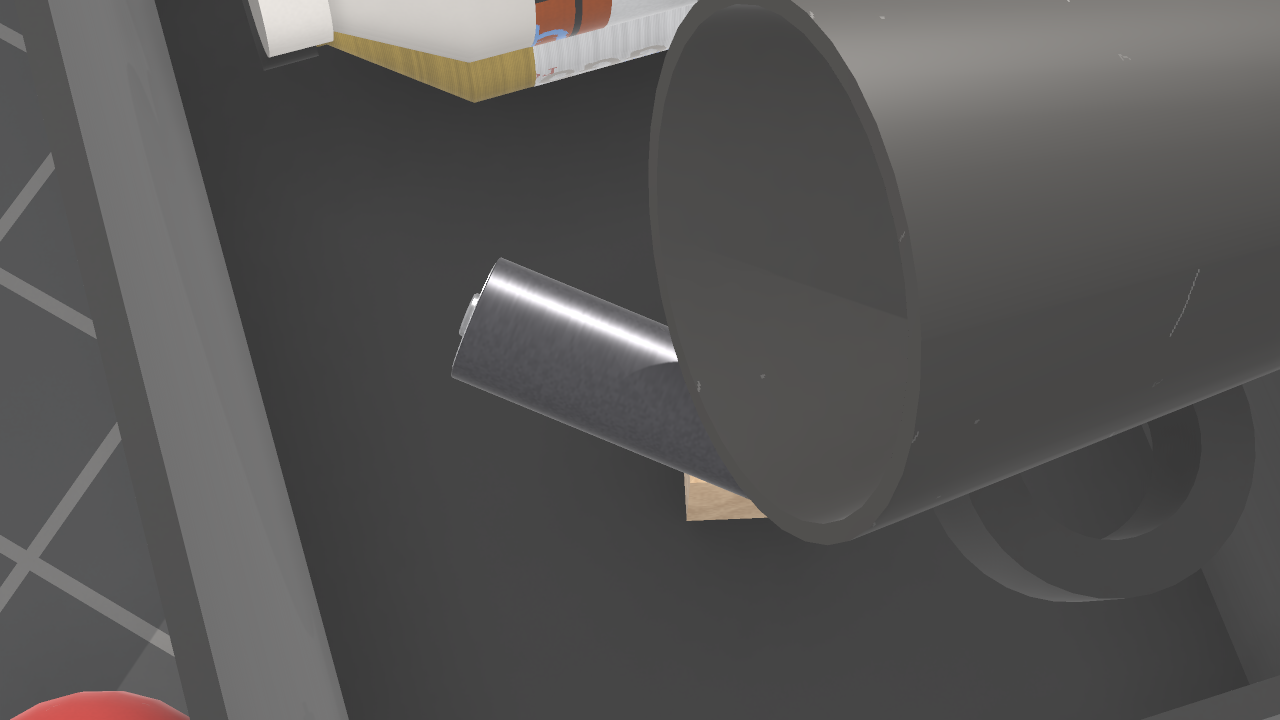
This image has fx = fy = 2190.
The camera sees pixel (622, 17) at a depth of 44.1 centimetres.
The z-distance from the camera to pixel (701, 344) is 33.4 centimetres.
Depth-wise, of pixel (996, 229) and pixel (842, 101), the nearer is pixel (996, 229).
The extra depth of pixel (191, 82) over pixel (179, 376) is 20.9 centimetres.
